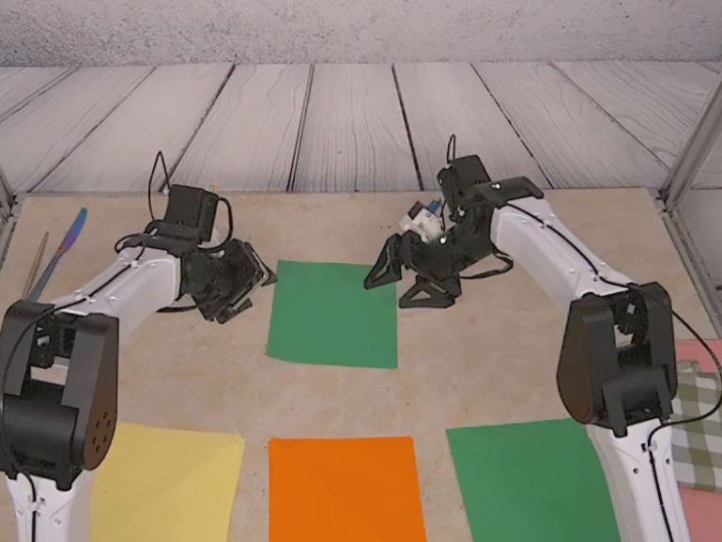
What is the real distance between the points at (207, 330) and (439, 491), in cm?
40.1
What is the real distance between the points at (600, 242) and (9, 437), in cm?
96.5
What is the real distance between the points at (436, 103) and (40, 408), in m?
0.796
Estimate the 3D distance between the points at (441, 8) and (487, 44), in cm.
9.8
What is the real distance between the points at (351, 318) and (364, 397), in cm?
12.9
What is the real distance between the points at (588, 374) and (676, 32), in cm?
65.4
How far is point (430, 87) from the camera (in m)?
1.115
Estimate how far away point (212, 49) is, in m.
1.067
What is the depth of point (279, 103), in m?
1.133
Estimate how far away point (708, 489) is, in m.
0.882
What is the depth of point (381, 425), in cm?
95.7
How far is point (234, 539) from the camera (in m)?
0.859
